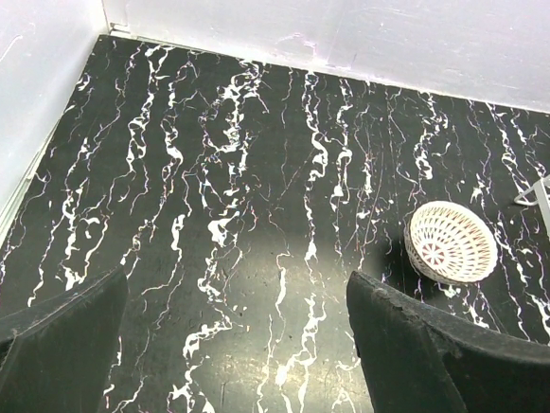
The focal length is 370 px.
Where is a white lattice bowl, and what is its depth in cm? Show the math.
Position in the image: (450, 243)
Edge pixels: (405, 242), (494, 242)
Span in pixels = 494 - 405 = 89 px
Physical span ≈ 11.4 cm
Distance = focal length × physical span / span in pixels = 370 × 11.4 / 89 = 47.4 cm
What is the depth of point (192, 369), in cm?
40.4
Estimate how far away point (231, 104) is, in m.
0.595
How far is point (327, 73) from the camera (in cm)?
65.7
